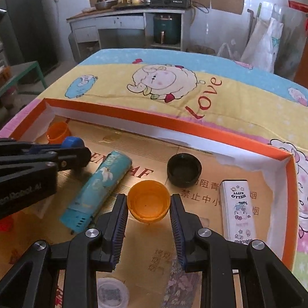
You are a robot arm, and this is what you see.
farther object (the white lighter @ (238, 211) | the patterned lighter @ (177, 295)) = the white lighter
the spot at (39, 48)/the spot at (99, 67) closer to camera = the spot at (99, 67)
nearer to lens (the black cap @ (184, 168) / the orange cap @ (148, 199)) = the orange cap
